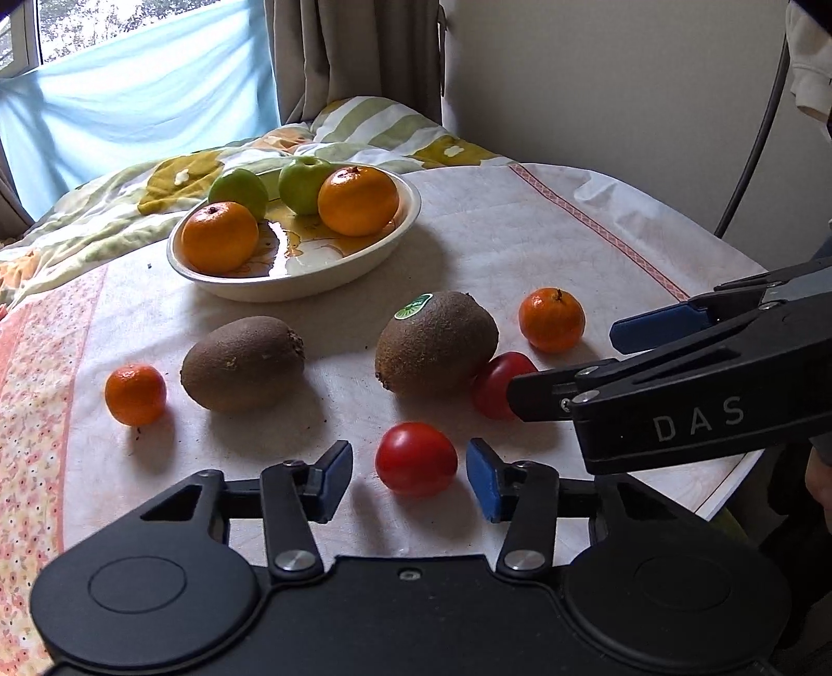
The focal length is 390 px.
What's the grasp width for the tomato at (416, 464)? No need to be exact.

3 cm

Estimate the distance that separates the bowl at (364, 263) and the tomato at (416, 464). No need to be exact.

14 cm

